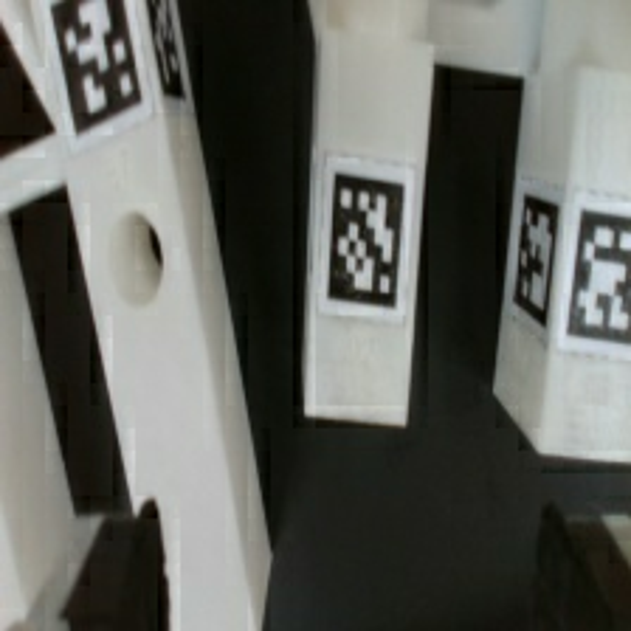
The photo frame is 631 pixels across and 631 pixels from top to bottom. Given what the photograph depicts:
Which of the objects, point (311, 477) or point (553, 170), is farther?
point (311, 477)

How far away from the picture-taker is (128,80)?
0.404 feet

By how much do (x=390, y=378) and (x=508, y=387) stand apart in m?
0.048

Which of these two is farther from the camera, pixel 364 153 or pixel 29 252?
pixel 29 252

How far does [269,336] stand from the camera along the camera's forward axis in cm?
16.0

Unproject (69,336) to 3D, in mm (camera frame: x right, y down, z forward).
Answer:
(-91, 5, 162)

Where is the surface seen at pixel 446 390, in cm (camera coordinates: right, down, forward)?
(4.6, 1.6, 16.0)

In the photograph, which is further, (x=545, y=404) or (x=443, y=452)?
(x=443, y=452)

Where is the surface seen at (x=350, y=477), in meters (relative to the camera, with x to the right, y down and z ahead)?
(0.011, 0.035, 0.166)

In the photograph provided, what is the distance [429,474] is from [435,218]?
5.3 cm

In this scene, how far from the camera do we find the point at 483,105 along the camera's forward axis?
14.8cm

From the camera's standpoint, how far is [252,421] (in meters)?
0.164

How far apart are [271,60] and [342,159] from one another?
0.137ft

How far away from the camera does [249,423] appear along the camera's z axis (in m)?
0.164

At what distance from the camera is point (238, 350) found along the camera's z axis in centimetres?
16.1

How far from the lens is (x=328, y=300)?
0.416ft

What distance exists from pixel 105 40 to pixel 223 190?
0.147 feet

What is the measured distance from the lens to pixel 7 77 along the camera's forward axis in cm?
15.2

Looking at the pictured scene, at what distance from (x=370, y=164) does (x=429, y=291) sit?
0.046 metres

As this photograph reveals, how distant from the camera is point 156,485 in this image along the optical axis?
136mm
